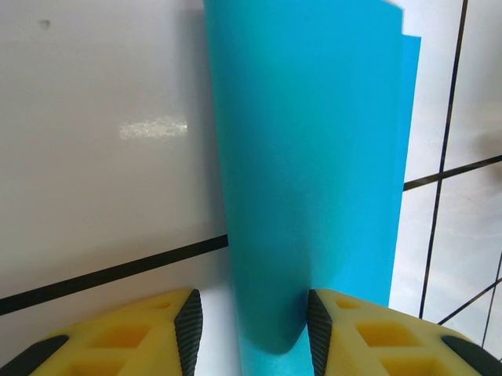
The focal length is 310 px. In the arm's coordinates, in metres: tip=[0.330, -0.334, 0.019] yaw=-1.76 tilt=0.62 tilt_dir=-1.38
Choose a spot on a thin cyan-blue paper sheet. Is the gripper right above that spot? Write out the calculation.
Thin cyan-blue paper sheet: at (312, 86)
Spot straight below the gripper: (247, 296)
Gap right in the picture ≈ 0.022 m
Gap up in the picture ≈ 0.063 m
Picture right, in the arm's axes = (cos(yaw), sin(yaw)) = (cos(-1.76), sin(-1.76)) = (-0.188, -0.982)
Picture up, in the arm's axes = (-sin(yaw), cos(yaw)) = (0.982, -0.188)
Move = gap right · picture right + gap up · picture up = 0.022 · (-0.188, -0.982) + 0.063 · (0.982, -0.188) = (0.058, -0.033) m
New position = tip + move = (0.330, -0.334) + (0.058, -0.033) = (0.388, -0.367) m
Length of the move = √(0.058² + (-0.033)²) = 0.067 m
Lined up (within 0.02 m)? 0.067 ≥ 0.02, so no
